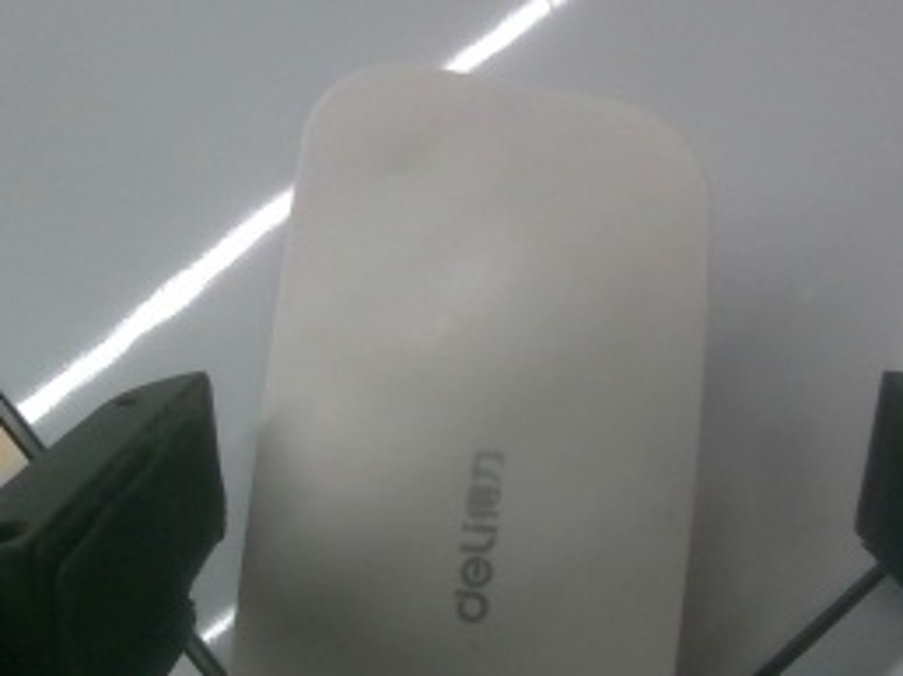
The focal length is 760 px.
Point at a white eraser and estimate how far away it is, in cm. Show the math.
Location: (491, 429)
Edges: (262, 416), (693, 467)
Span in the image = √((693 - 262)² + (467 - 416)²) = 434 px
Real span ≈ 5.9 cm
Distance = focal length · real span / span in the image = 760 · 5.9 / 434 = 10.3 cm
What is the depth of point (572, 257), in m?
0.111
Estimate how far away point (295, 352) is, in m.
0.094
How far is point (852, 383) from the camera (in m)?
0.141
